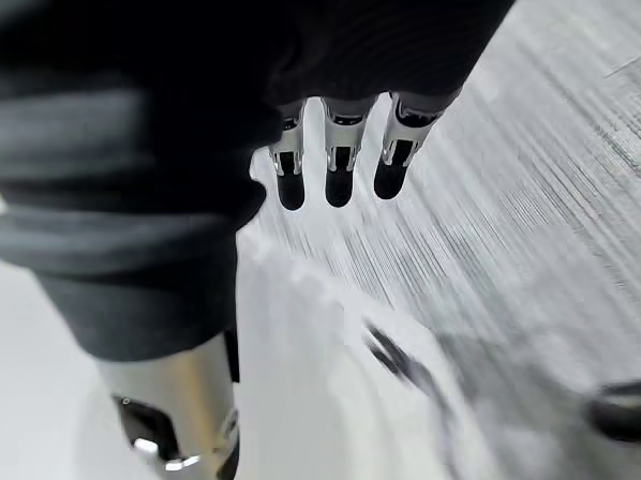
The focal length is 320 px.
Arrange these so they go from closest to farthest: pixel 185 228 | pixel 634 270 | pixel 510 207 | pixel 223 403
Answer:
pixel 185 228 < pixel 223 403 < pixel 634 270 < pixel 510 207

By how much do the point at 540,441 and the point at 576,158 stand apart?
418mm

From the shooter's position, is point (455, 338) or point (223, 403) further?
point (455, 338)

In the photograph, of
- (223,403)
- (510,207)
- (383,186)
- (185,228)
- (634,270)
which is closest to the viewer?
(185,228)

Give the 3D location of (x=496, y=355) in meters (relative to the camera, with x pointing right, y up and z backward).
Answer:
(0.265, -0.174, -0.478)

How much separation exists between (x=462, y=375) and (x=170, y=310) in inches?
21.02

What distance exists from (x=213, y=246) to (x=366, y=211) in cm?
61.7

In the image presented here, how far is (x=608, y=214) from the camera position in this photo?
46.1cm

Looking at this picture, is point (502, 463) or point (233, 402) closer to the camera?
point (233, 402)

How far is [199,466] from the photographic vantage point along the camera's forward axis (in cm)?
8.0

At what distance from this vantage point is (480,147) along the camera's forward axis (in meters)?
0.582

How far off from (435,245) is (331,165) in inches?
17.82

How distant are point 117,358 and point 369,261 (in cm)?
58.3

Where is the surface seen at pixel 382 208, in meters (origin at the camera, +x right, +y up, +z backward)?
(0.123, 0.062, -0.648)

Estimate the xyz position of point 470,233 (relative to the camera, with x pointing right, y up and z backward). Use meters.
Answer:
(0.253, 0.011, -0.549)

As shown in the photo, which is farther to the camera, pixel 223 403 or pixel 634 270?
pixel 634 270

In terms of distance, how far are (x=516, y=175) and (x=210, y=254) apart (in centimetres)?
59.7

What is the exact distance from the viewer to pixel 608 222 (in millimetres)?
458

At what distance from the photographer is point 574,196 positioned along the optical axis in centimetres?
48.9

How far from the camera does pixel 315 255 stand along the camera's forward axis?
699 millimetres

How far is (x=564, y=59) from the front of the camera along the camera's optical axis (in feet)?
1.804

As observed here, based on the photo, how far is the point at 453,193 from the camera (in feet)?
1.911

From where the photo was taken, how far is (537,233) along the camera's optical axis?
19.65 inches
